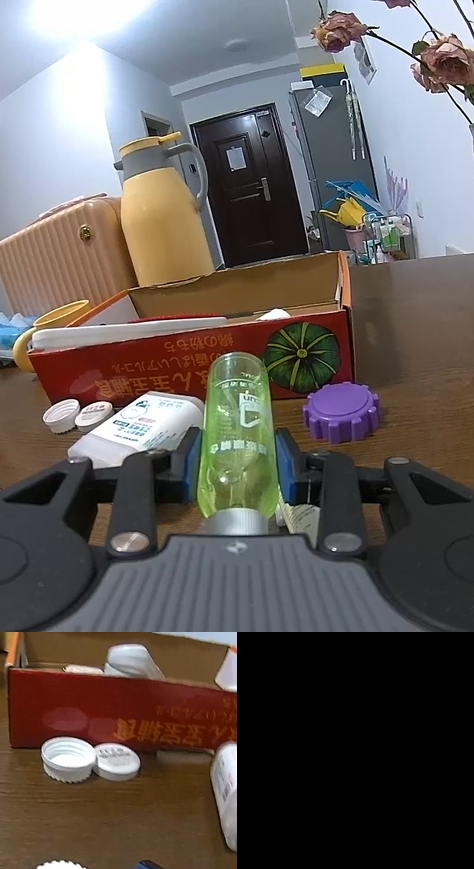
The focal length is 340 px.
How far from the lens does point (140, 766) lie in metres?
0.285

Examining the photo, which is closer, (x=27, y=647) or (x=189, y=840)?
(x=189, y=840)

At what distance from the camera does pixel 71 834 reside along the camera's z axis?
20.3 cm

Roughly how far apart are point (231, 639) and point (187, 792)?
4.137ft

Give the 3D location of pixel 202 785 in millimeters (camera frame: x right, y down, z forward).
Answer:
(72, 28, 279)

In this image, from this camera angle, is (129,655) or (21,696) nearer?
(129,655)

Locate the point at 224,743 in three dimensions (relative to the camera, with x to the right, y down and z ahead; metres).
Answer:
(0.103, -0.008, 0.314)

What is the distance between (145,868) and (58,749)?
14.3 centimetres

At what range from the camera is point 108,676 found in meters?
0.253

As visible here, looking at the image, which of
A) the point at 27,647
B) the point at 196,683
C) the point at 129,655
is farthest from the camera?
the point at 196,683

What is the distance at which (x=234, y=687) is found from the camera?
0.486 metres

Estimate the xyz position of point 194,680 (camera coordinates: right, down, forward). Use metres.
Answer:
(0.124, -0.111, 0.523)

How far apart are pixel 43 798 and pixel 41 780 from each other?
20 mm

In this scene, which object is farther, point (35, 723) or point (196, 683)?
point (196, 683)

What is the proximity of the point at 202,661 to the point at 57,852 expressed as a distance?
16.32 inches

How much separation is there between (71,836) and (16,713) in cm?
11.1

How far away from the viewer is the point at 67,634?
17.58 inches

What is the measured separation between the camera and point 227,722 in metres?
0.300

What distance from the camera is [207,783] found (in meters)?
0.282

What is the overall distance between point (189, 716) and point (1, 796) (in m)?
0.168

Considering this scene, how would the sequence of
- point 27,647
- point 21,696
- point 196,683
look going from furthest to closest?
1. point 196,683
2. point 27,647
3. point 21,696

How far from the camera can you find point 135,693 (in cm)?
26.5

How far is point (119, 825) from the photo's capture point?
0.219m
